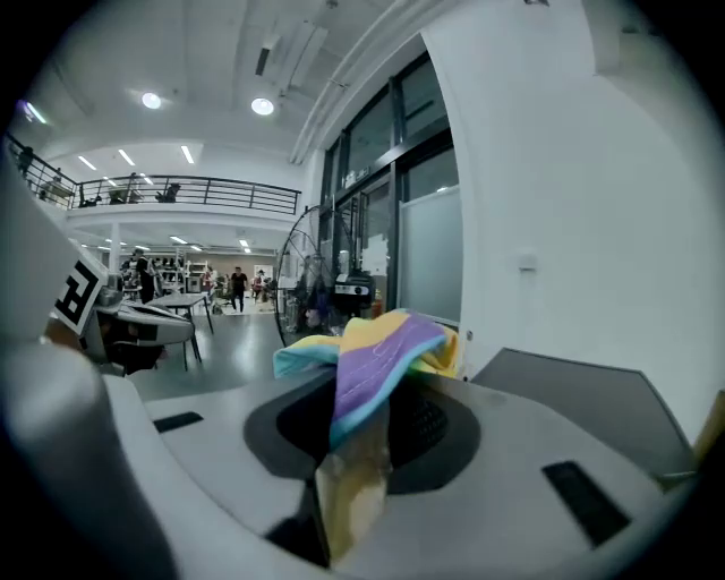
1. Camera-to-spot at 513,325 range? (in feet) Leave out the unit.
2.5
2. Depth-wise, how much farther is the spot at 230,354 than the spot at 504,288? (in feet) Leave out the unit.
3.8
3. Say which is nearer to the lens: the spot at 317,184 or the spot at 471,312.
spot at 471,312
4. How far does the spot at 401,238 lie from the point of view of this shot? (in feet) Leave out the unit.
6.3
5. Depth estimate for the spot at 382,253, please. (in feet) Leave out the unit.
7.1
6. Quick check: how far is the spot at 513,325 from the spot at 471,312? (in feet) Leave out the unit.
0.8
